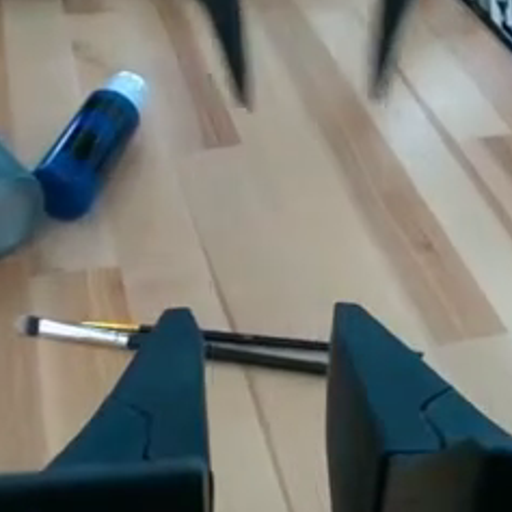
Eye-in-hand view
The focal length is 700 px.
the small blue bottle located at x=78, y=163 z-depth:
13.9 inches
the small blue bottle located at x=78, y=163 est. width:
1.1 inches
